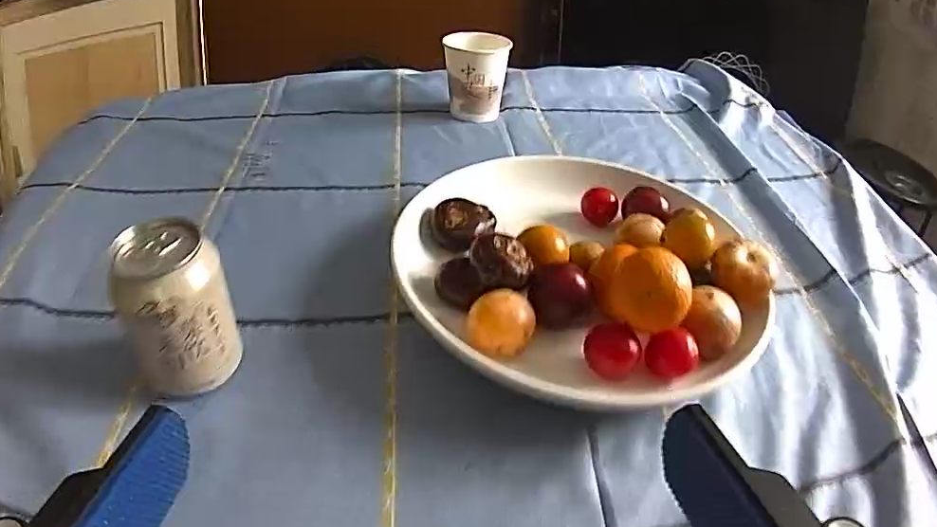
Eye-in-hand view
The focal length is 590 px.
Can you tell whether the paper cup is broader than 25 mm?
Yes.
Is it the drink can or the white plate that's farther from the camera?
The white plate.
